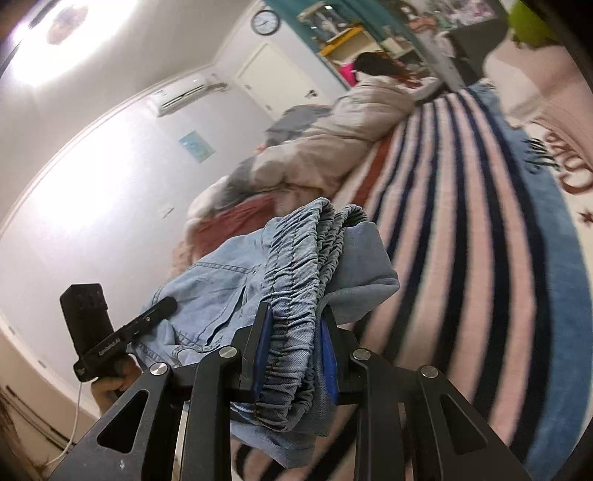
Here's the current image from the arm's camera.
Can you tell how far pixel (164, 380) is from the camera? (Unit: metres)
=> around 0.064 metres
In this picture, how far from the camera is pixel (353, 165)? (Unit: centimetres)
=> around 78.3 centimetres
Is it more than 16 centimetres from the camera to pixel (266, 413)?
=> no
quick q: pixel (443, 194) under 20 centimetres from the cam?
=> no
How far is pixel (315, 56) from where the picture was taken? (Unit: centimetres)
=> around 209.6 centimetres
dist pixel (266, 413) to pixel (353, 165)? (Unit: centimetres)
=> around 83.2 centimetres
